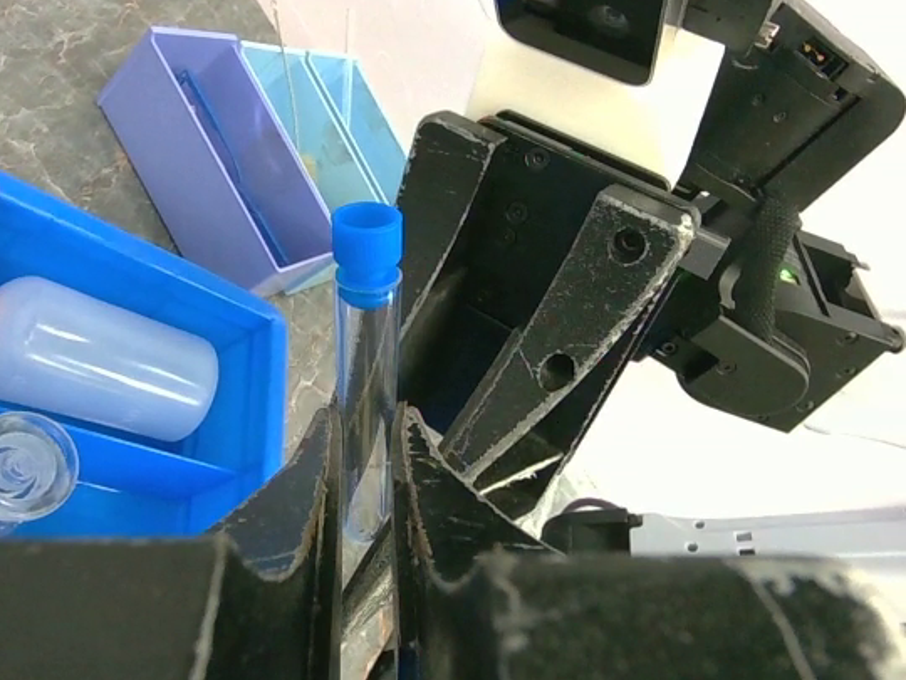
Measure the blue cap for me, longest side. Round it. Answer: The real-world length of the blue cap comes to approximately 2 centimeters.
open gripper how much for the blue cap? Round it. Answer: From the image, the width of the blue cap is estimated at 1 centimeter.
Identify whichever of the white squeeze bottle and the blue cap lies farther from the camera. Answer: Comparing the white squeeze bottle with the blue cap, the object at greater depth is the white squeeze bottle.
